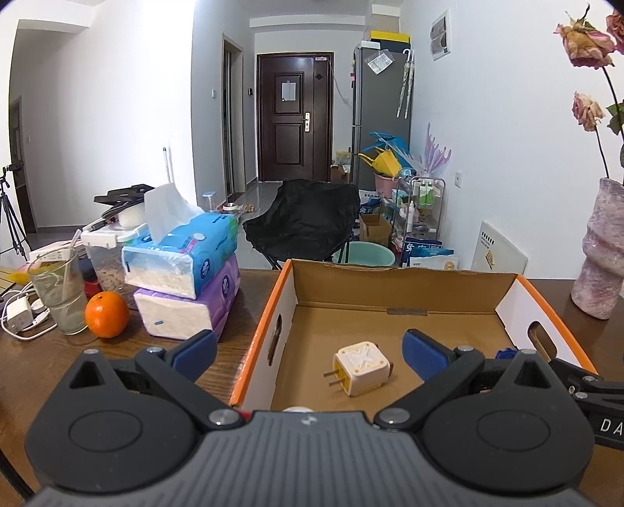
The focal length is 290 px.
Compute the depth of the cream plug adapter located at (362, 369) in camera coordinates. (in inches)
9.9 in.
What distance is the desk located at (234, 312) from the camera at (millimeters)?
381 mm.
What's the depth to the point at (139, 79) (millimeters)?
1932 mm.
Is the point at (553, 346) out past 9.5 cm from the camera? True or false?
True.
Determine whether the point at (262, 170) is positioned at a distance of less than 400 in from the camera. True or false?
True.
